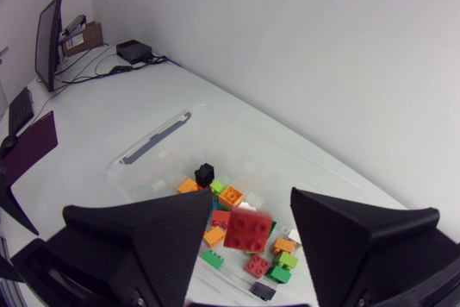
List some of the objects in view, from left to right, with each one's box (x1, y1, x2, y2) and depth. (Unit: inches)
- clear plastic box: [107, 104, 363, 305], 11.7 in
- orange toy brick: [177, 178, 198, 194], 12.6 in
- black toy brick: [195, 163, 214, 188], 13.0 in
- green toy brick: [201, 250, 224, 269], 10.0 in
- orange toy brick: [203, 226, 225, 248], 11.1 in
- green toy brick: [209, 179, 226, 197], 13.8 in
- orange toy brick: [212, 210, 230, 229], 12.2 in
- orange toy brick: [219, 186, 243, 210], 13.1 in
- black toy brick: [251, 282, 276, 301], 9.0 in
- green toy brick: [265, 265, 291, 284], 9.9 in
- orange toy brick: [272, 237, 295, 254], 11.4 in
- green toy brick: [273, 251, 298, 270], 10.6 in

